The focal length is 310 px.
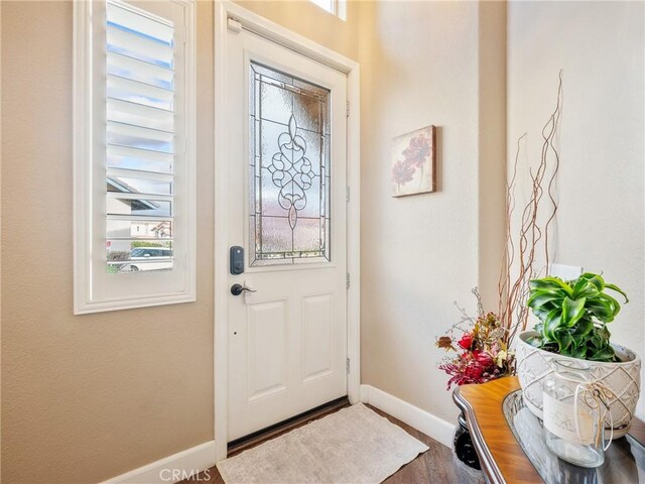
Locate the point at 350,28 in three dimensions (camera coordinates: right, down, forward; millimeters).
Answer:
(193, -1487, 2166)

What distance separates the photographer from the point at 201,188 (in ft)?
5.15

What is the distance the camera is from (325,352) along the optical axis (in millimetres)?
2094

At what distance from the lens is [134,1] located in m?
1.38

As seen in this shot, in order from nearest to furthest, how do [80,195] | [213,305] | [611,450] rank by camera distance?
[611,450], [80,195], [213,305]

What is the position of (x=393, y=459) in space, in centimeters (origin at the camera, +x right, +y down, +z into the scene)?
(37, 113, 162)

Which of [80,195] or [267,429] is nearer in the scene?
[80,195]

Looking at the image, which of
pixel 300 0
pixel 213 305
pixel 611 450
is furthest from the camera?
pixel 300 0

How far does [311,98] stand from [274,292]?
127cm

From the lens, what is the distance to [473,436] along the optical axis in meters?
0.74

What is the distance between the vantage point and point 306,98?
6.57 ft

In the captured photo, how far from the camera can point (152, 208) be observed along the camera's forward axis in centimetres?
143

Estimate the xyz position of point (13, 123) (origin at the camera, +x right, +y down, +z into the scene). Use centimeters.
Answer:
(-115, -44, 116)

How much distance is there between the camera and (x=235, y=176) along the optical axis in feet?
5.63

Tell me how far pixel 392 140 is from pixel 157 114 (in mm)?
1334

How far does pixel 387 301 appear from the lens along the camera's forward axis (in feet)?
6.72

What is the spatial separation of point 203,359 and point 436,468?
4.28 ft

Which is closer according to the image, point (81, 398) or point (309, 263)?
point (81, 398)

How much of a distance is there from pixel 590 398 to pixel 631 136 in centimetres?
106

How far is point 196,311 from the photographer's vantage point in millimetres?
1563

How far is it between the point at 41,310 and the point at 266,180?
1.17 m

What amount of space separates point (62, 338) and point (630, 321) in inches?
85.3

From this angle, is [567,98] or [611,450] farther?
[567,98]
